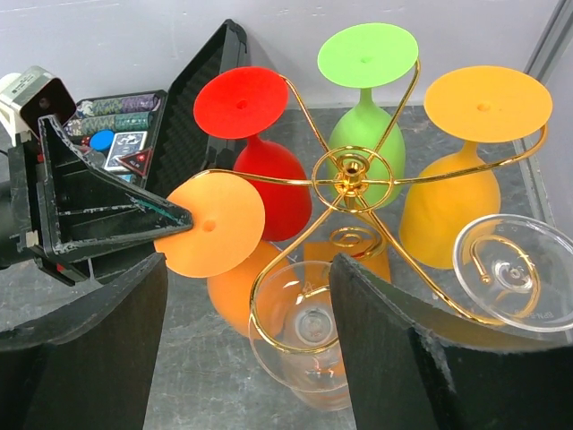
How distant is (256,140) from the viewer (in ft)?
1.139

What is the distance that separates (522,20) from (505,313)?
599mm

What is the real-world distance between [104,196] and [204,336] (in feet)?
1.184

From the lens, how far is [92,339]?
7.6cm

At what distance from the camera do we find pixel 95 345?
7.7 cm

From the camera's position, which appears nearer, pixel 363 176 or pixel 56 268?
pixel 56 268

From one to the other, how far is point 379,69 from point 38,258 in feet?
0.885

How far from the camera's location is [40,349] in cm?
5.8

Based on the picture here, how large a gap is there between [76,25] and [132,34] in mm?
108

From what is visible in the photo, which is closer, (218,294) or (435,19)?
(218,294)

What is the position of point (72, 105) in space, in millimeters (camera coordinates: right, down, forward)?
(-175, -89, 300)

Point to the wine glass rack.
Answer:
[349,170]

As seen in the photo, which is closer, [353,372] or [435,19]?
[353,372]

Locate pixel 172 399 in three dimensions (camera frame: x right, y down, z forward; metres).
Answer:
(-0.155, 0.250, 0.511)

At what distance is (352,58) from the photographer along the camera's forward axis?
309mm

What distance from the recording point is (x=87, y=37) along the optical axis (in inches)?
27.90

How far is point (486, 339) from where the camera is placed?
71 millimetres

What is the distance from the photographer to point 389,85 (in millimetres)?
768
